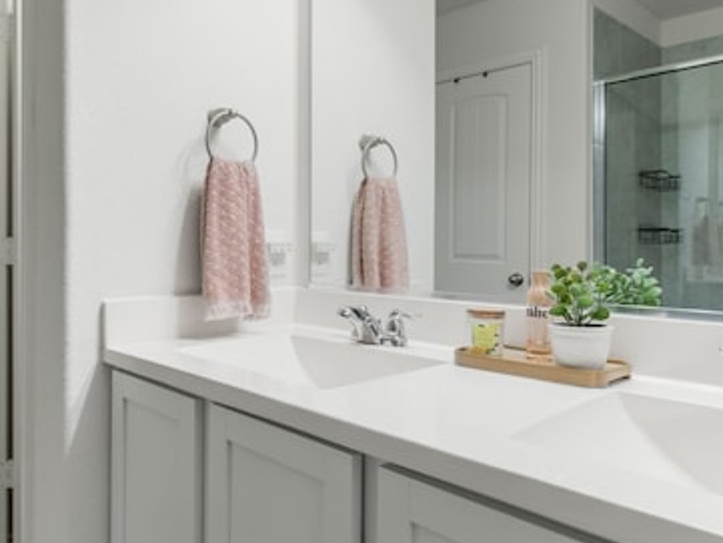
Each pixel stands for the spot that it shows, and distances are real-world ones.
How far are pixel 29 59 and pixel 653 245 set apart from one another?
1237 mm

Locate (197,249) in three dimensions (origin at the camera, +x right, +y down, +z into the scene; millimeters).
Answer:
(-365, -50, 1412)

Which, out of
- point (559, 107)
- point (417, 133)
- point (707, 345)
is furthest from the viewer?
point (417, 133)

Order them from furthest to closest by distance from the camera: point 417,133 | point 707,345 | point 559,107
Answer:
point 417,133 > point 559,107 > point 707,345

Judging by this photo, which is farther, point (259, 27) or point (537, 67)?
point (259, 27)

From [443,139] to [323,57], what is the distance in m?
0.41

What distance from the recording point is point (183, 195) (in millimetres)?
1375

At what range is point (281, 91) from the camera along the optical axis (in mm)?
1586

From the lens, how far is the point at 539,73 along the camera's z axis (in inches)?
49.2

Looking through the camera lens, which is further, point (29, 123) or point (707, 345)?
point (29, 123)

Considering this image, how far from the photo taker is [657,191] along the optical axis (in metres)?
1.12

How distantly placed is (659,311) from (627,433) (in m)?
0.25

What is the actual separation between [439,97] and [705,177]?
547mm

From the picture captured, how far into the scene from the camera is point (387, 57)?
59.7 inches

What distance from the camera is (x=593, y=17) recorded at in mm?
1192

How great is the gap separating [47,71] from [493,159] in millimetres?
905

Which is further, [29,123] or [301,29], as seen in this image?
[301,29]

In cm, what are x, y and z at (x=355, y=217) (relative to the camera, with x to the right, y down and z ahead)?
(-2, -13, 157)

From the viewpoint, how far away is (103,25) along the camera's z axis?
1.22 metres

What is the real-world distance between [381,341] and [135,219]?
56 cm

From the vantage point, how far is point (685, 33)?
3.54ft

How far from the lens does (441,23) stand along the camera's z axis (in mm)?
1395

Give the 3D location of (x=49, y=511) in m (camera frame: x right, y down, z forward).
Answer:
(-0.62, 0.47, 1.26)
